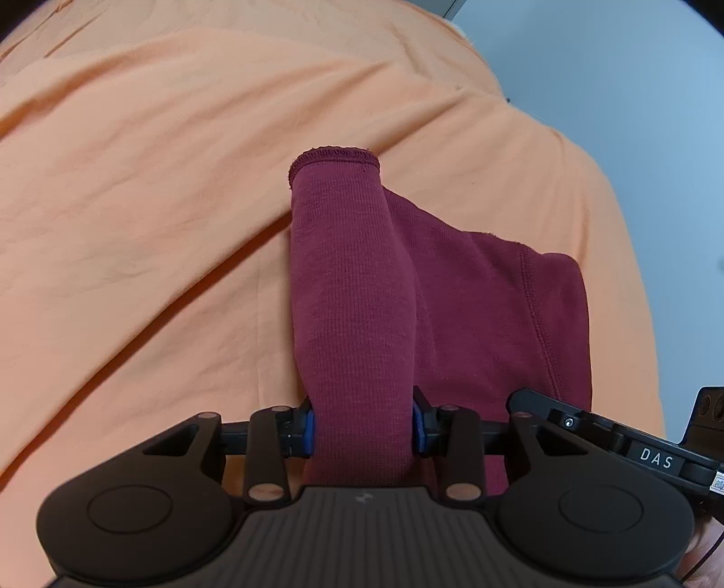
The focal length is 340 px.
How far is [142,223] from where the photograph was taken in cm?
17.7

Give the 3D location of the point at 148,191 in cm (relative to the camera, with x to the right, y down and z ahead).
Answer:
(-15.5, -8.9, 18.3)

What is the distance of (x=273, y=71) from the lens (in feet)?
0.819

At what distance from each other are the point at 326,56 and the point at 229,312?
29.9cm

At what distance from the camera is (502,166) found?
1.113ft

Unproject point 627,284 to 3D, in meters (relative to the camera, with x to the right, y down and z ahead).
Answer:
(0.374, -0.052, 0.388)

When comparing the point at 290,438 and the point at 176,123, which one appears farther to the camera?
the point at 176,123

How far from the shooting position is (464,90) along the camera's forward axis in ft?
1.128

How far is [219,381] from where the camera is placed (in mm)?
177

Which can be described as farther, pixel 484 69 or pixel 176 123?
pixel 484 69

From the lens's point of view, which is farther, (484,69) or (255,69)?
(484,69)

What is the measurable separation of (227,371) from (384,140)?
0.763 ft

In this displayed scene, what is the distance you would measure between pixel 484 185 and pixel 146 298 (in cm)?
32.1

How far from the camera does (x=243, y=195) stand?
0.700 feet

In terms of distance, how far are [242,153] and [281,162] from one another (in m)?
0.032

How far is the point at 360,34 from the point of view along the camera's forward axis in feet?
1.802

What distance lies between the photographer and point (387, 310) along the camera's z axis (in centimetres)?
12.3

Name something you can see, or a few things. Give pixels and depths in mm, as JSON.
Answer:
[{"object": "orange bedsheet", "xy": [135, 203], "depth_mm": 177}]
